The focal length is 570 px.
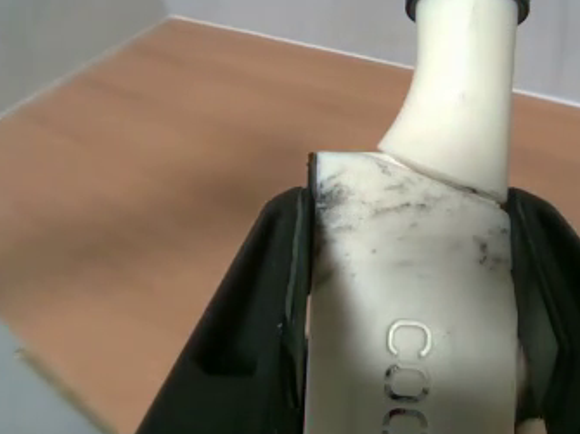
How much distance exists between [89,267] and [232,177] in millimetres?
201

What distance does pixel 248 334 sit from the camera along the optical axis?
92mm

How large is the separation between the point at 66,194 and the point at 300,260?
2.570 ft

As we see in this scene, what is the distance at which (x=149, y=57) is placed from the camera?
1079 millimetres

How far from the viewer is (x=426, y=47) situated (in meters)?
0.125

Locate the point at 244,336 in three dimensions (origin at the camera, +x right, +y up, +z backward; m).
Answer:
(-0.007, -0.019, -0.092)

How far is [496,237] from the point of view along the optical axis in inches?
4.53

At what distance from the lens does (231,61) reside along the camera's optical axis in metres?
0.991

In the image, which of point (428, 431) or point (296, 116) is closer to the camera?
point (428, 431)

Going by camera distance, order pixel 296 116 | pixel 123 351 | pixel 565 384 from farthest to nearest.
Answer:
pixel 296 116 → pixel 123 351 → pixel 565 384

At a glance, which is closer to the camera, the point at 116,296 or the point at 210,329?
the point at 210,329

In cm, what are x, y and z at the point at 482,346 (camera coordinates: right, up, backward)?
(3.8, -2.6, -10.9)

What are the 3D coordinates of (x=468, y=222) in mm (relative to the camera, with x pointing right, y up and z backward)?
(38, -1, -116)

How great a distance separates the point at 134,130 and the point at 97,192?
14.6 centimetres

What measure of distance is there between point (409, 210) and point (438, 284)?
1.7cm

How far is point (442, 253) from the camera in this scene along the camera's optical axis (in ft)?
0.376

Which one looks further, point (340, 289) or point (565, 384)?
point (340, 289)

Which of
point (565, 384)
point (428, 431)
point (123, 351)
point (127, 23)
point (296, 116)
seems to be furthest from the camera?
point (127, 23)

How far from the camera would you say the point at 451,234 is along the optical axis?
115 mm

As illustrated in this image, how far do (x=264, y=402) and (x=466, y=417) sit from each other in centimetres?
5.0

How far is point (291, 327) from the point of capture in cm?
9.5

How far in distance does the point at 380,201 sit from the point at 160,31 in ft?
3.530

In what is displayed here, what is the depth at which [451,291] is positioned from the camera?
0.368 feet
